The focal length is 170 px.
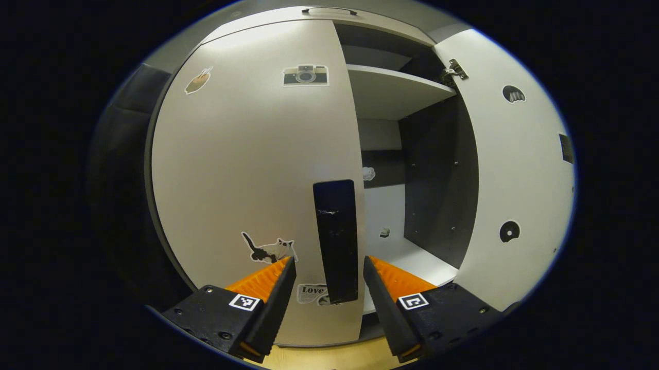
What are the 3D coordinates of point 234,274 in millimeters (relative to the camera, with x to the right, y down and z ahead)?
(-110, 115, 145)

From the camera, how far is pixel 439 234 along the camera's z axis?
0.322 metres

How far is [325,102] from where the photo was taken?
0.139m

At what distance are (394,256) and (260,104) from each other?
459mm

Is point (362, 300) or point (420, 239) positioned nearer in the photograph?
point (362, 300)

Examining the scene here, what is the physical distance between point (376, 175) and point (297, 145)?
0.349 metres

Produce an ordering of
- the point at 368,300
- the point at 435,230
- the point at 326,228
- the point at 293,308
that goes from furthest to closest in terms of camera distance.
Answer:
the point at 435,230, the point at 368,300, the point at 293,308, the point at 326,228

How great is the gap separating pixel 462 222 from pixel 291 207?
334 millimetres

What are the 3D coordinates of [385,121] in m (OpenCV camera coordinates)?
(0.168, -0.226, 0.430)

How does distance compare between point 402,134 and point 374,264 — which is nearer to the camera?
point 374,264

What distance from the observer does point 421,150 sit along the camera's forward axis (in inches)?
14.47

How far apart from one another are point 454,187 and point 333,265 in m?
0.313

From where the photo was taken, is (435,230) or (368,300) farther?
(435,230)

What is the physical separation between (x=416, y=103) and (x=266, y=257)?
0.434 m

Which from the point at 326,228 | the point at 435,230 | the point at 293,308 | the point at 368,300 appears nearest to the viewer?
the point at 326,228

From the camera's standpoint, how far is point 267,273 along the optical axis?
4.22 inches

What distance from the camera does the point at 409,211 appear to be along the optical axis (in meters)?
0.451

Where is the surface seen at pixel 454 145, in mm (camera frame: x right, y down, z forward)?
(260, -99, 256)

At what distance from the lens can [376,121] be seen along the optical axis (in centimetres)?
42.6

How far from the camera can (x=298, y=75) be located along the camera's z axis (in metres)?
0.132

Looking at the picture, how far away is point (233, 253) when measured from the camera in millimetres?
142

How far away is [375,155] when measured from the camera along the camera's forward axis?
1.443ft

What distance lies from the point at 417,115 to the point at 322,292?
47.4 cm
